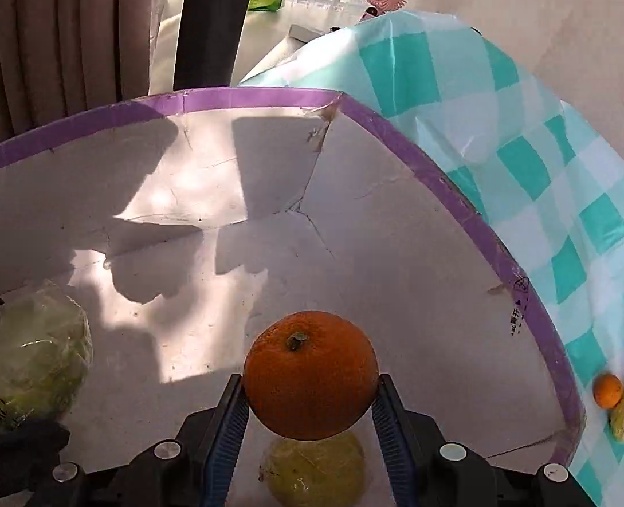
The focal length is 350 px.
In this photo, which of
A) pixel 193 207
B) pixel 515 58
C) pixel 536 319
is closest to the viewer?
pixel 536 319

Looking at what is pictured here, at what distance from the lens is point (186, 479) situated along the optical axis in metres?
0.07

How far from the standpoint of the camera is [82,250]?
0.705ft

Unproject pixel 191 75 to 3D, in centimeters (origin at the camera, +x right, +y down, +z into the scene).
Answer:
(-12.4, -19.0, 32.4)

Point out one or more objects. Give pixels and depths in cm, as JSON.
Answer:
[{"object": "yellow-green fruit", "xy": [317, 476], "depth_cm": 15.6}, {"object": "teal checked cloth", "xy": [595, 239], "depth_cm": 32.2}, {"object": "bagged green cabbage", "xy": [33, 353], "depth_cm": 8.8}]

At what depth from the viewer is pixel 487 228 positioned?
17.1 centimetres

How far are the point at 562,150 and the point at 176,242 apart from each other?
0.41 m

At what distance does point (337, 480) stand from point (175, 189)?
20.6 cm

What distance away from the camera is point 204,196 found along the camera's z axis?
0.24 meters

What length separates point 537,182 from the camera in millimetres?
281

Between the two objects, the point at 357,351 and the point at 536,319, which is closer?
the point at 357,351

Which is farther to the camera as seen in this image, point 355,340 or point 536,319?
point 536,319

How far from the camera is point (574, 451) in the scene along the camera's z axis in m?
0.10

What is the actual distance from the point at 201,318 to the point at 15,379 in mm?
147

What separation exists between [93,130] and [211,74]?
0.20 metres

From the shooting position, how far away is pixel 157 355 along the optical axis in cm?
20.1

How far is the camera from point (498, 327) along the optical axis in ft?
0.56

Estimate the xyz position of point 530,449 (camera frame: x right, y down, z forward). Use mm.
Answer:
(114, 96, 135)
